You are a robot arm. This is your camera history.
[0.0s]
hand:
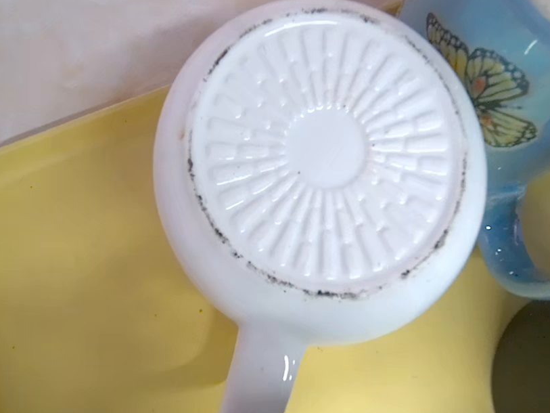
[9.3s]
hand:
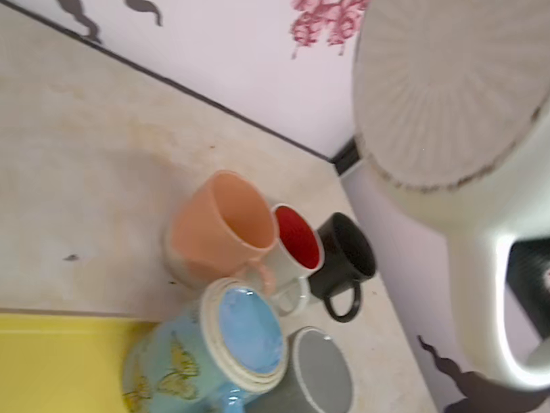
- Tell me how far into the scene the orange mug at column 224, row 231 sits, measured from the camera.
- 41.4cm
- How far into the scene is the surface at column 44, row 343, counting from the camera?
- 33.2cm
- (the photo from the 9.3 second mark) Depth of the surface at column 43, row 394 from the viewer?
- 31.2cm
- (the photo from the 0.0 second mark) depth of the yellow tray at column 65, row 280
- 18.8cm
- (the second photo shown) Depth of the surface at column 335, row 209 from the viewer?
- 83.9cm
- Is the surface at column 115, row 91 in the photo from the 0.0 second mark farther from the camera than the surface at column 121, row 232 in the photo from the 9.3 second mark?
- No
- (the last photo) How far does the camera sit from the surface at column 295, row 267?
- 49.2cm
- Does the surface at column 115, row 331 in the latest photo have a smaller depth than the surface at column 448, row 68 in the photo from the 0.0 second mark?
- No
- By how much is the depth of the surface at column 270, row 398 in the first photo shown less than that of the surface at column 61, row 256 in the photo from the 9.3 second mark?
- 27.3cm
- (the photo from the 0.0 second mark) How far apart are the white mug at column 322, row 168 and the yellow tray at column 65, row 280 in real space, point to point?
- 12.9cm
